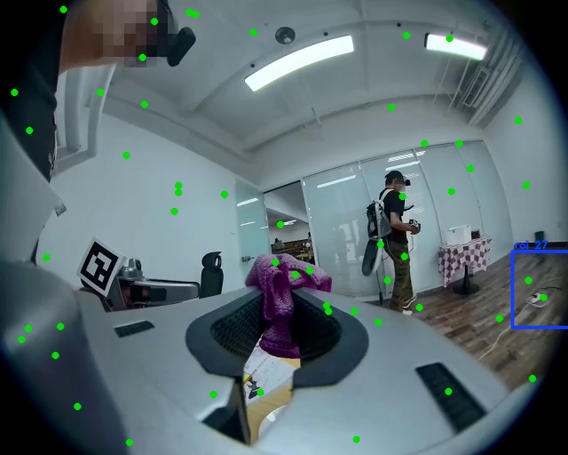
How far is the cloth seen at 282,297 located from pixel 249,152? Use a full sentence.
A string stretched from the cloth seen at 282,297 to pixel 249,152 would measure 3.27 m.

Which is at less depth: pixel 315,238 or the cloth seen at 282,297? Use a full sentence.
Weighing pixel 315,238 against the cloth seen at 282,297 for camera distance, the nearer is the cloth seen at 282,297.

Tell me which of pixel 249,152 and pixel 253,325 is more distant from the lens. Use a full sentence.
Looking at pixel 249,152 and pixel 253,325, the one further back is pixel 249,152.

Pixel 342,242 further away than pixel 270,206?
no

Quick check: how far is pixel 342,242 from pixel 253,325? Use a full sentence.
Going straight from pixel 342,242 to pixel 253,325 covers 2.23 m.

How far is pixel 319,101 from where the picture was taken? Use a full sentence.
The estimated depth of pixel 319,101 from the camera is 1.81 m.

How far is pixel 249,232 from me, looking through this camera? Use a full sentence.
The picture puts pixel 249,232 at a depth of 2.21 m.

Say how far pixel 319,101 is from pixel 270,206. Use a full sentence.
The Euclidean distance from pixel 319,101 to pixel 270,206 measures 2.29 m.

